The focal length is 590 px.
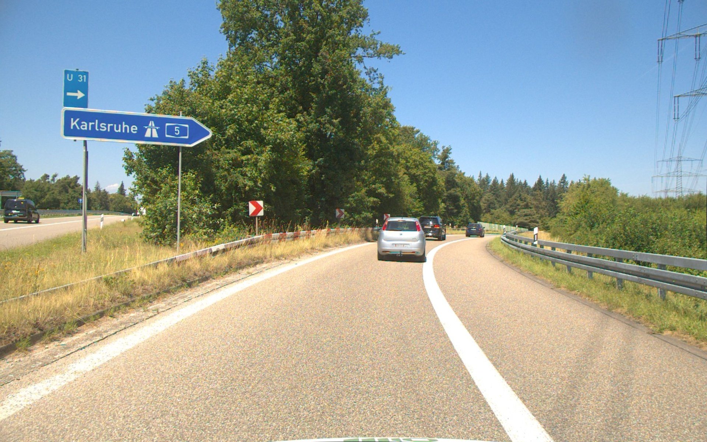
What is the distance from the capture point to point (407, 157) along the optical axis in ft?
260

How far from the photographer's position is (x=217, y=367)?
583 centimetres

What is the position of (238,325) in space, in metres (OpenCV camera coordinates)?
(-1.56, 1.32, 7.66)

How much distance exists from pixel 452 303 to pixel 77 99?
12.1m

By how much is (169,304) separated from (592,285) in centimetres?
834

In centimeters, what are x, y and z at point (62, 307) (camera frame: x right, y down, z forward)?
(-363, 105, 727)

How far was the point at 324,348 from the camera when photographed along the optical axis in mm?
6612

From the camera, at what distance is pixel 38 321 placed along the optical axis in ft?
21.5

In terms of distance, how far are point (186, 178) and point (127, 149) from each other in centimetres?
223

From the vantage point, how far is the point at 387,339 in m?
7.13

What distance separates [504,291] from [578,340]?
4864 mm

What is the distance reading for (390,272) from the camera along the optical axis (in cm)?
1552

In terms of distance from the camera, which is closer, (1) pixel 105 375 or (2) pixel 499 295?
(1) pixel 105 375

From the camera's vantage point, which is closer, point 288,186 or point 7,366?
point 7,366

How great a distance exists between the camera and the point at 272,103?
3320 centimetres

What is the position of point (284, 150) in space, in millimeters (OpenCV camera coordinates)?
(-3435, -2946, 27339)

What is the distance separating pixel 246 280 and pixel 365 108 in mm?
23592

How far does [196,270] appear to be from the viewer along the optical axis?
12.1m

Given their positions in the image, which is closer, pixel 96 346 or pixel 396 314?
pixel 96 346

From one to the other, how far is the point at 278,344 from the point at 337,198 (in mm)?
30865

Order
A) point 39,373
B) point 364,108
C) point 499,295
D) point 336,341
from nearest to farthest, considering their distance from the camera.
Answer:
point 39,373 → point 336,341 → point 499,295 → point 364,108

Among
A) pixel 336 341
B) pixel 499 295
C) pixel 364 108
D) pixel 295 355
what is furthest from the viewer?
pixel 364 108

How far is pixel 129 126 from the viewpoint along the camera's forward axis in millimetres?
16846
